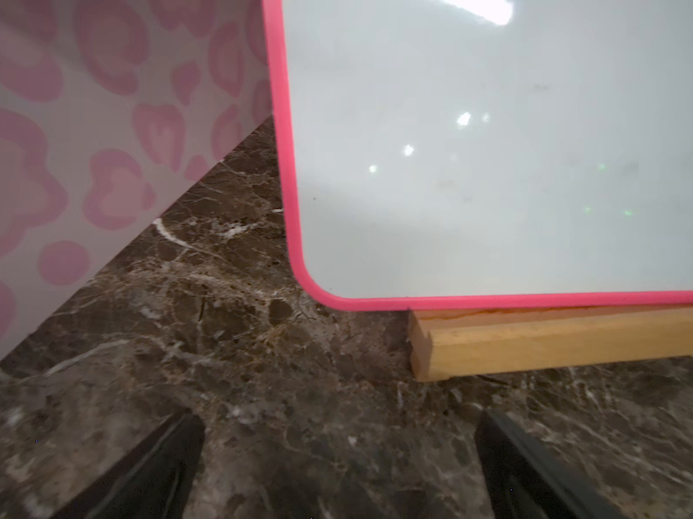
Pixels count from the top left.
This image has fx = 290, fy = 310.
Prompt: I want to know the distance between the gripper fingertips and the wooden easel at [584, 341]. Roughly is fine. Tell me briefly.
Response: Around 97 millimeters, I'd say.

